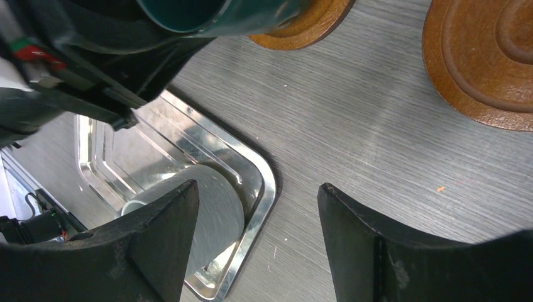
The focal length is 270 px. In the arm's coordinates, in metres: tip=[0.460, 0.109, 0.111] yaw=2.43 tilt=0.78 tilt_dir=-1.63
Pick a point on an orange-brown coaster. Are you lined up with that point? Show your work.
Orange-brown coaster: pixel (302, 25)
Where the gripper would land if it went straight down: (318, 148)
Offset right in the image ≈ -0.012 m
Offset up in the image ≈ 0.094 m
Image right, in the arm's axes = (cos(yaw), sin(yaw)) = (cos(2.43), sin(2.43)) = (-0.757, 0.653)
Image up, in the arm's axes = (-sin(yaw), cos(yaw)) = (-0.653, -0.757)
Move = offset right × image right + offset up × image up = -0.012 × (-0.757, 0.653) + 0.094 × (-0.653, -0.757) = (-0.052, -0.079) m
Target = tip + move = (0.460, 0.109) + (-0.052, -0.079) = (0.408, 0.030) m
Length of the move = √((-0.052)² + (-0.079)²) = 0.095 m
Lined up (within 0.02 m)? 0.095 ≥ 0.02, so no
